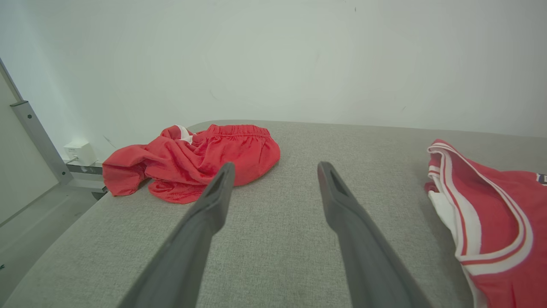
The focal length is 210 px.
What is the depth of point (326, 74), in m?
0.578
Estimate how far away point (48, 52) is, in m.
0.648
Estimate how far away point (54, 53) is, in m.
0.650
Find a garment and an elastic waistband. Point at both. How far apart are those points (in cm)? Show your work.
Garment: pixel (181, 159), depth ≈ 26.8 cm
Elastic waistband: pixel (228, 129), depth ≈ 28.9 cm
Offset across the image ≈ 7.1 cm
Depth offset = 28.9 - 26.8 = 2.1 cm
Total distance = sqrt(offset across the image^2 + depth offset^2) = sqrt(7.1^2 + 2.1^2) = 7.4 cm
